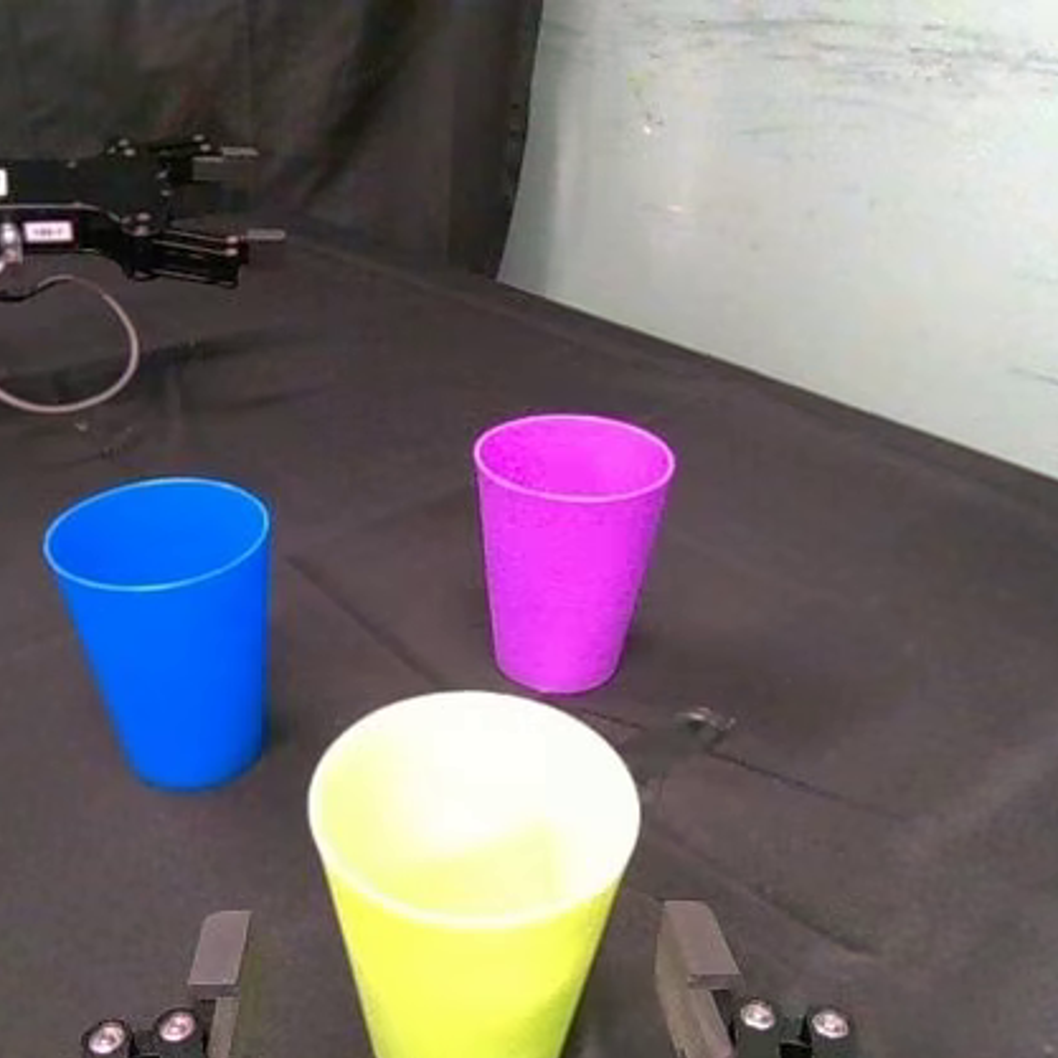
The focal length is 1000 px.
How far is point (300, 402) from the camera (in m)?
0.574
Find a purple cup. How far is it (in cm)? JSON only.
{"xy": [561, 622], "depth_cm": 32.8}
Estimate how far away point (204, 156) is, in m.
0.519
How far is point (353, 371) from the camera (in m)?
0.611
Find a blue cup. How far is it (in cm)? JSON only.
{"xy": [161, 564], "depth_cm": 32.1}
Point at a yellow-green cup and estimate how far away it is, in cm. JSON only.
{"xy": [475, 818], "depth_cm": 22.5}
